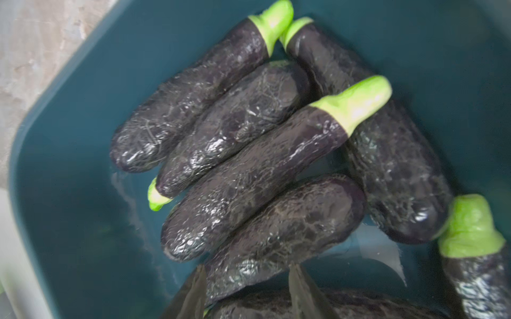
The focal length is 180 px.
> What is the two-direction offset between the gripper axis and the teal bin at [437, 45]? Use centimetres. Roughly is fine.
right: 8 centimetres, up: 10 centimetres
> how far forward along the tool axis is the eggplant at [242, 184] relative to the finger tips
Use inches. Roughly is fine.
1 inch
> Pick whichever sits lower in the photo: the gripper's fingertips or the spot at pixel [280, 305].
the spot at pixel [280, 305]
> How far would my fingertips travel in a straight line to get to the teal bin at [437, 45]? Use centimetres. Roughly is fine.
13 centimetres
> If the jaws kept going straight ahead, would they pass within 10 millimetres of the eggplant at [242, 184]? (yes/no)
no
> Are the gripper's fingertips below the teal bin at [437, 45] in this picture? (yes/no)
yes
